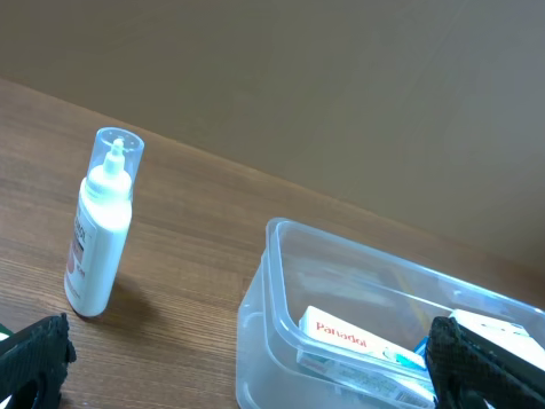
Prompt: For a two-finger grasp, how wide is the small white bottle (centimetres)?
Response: Around 3.5 centimeters.

